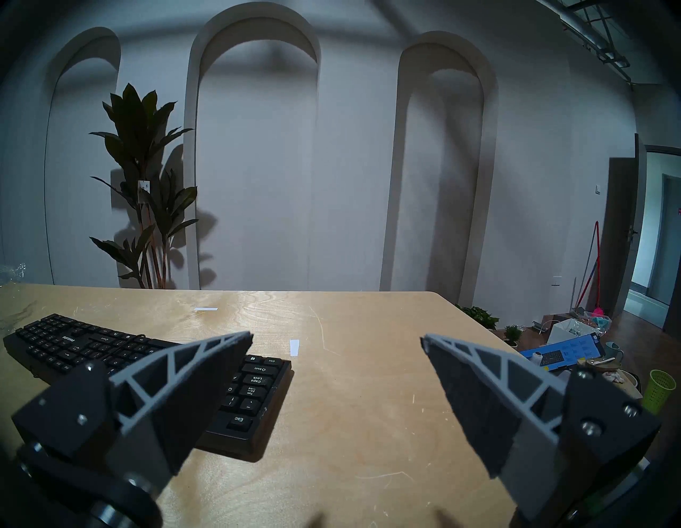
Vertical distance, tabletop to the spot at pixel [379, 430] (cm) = 0
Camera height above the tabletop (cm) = 22
